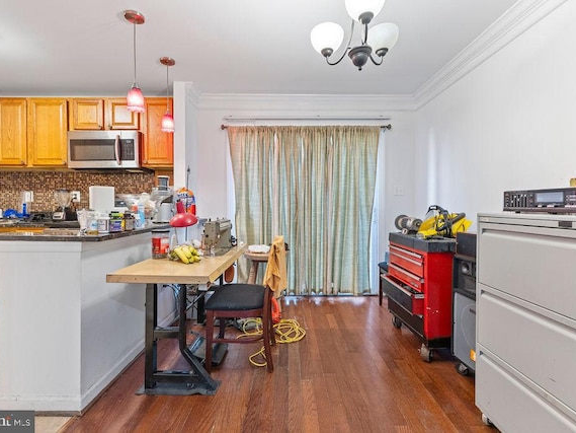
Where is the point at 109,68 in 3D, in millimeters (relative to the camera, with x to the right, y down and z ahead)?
(-1776, -1473, 2991)

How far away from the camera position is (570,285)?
1096 mm

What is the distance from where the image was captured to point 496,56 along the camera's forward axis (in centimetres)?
233

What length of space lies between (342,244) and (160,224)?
2.09 m

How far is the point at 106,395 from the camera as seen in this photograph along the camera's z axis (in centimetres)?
181

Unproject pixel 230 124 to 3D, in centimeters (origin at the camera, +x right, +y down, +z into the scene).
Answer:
(-72, -115, 375)

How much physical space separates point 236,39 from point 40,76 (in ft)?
7.68

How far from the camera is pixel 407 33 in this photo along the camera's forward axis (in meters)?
2.36

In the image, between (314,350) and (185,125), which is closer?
(314,350)

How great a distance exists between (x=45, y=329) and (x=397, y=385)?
210 centimetres

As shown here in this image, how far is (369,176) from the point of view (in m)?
3.66

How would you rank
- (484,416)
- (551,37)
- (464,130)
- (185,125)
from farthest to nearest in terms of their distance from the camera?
(185,125) > (464,130) > (551,37) > (484,416)

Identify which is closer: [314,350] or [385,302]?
[314,350]

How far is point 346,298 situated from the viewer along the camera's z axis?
3.65m

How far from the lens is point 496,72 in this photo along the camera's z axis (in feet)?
7.66

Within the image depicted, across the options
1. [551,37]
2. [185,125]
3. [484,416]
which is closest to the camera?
[484,416]

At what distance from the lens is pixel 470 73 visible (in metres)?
2.66

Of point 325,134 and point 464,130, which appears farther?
point 325,134

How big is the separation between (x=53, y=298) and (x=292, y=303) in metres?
2.34

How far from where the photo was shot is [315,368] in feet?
6.93

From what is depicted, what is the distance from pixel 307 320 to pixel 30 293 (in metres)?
2.17

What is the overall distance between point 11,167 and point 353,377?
4368 millimetres

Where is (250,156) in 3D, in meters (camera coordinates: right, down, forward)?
(-0.46, -0.73, 3.67)
